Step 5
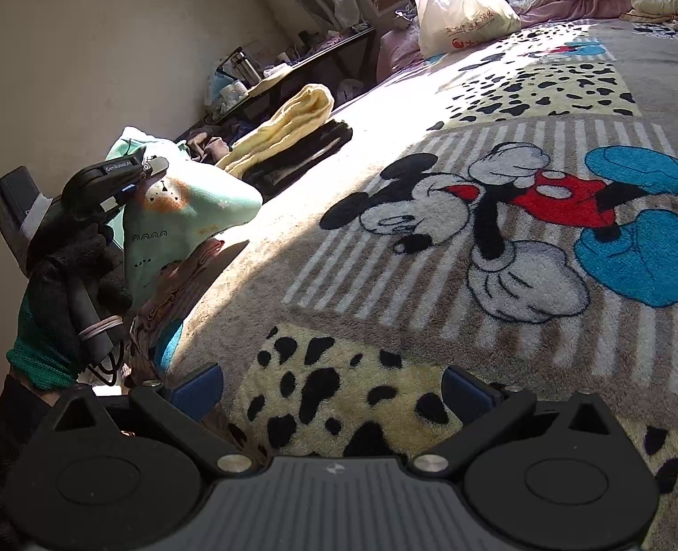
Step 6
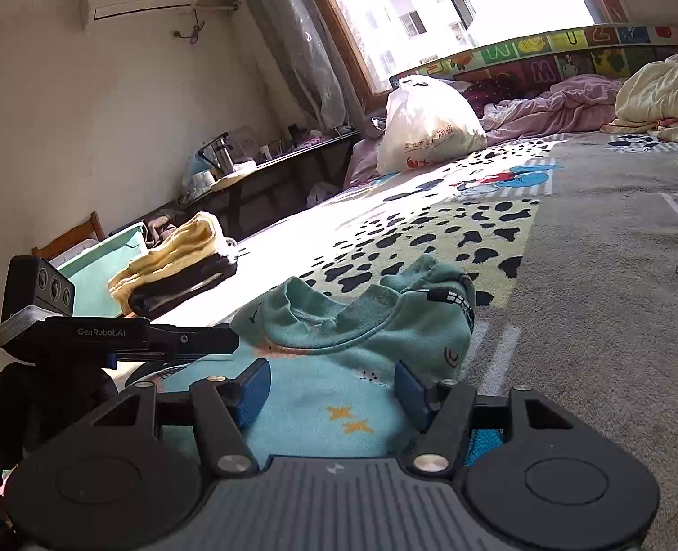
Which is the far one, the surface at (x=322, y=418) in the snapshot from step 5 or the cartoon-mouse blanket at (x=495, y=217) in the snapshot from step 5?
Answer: the cartoon-mouse blanket at (x=495, y=217) in the snapshot from step 5
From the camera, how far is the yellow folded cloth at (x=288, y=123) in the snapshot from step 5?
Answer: approximately 55.0 cm
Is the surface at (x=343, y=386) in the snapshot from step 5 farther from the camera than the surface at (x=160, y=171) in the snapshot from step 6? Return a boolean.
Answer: false
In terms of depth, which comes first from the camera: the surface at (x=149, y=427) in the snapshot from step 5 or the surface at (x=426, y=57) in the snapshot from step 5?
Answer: the surface at (x=149, y=427) in the snapshot from step 5
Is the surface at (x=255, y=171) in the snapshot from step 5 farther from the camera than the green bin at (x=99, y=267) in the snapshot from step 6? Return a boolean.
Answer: false
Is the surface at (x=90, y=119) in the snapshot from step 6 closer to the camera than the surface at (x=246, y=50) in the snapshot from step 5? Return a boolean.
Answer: true
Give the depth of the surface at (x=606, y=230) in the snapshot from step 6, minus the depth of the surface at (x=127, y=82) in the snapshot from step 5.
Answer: -102.8 cm
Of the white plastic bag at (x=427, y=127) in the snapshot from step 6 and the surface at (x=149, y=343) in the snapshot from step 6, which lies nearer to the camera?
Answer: the surface at (x=149, y=343) in the snapshot from step 6
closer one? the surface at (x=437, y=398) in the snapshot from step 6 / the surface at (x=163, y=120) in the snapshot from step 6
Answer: the surface at (x=437, y=398) in the snapshot from step 6
